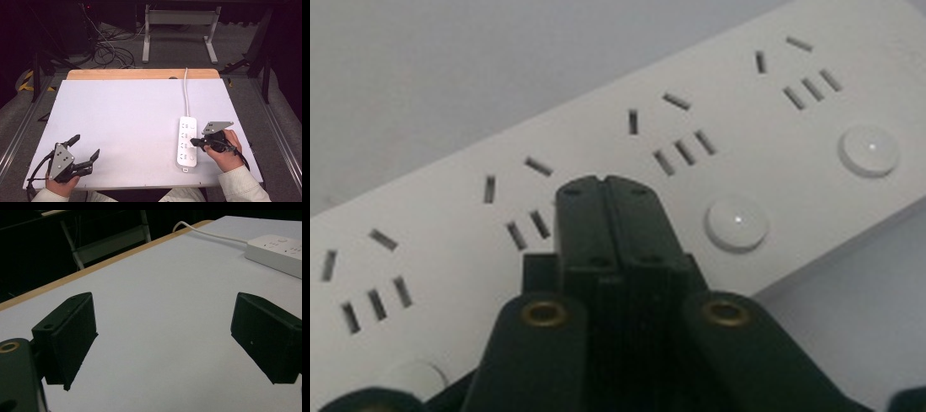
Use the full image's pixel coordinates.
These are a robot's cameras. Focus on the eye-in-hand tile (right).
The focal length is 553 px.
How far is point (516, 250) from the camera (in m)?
0.131
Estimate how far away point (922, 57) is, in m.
0.154
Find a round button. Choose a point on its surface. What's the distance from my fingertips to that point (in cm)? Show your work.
Where the fingertips would meet: pixel (585, 219), depth ≈ 11.2 cm
Round button: pixel (737, 222), depth ≈ 13.2 cm
Ahead = object depth - fingertip depth = 13.2 - 11.2 = 2.0 cm
Right of the fingertips ≈ 3.8 cm
Down from the fingertips ≈ 0.2 cm
Straight-line distance = √(ahead² + right² + down²) = √(2.0² + 3.8² + 0.2²) = 4.3 cm
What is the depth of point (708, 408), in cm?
6.2
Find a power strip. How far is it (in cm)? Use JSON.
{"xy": [425, 227], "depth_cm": 13.4}
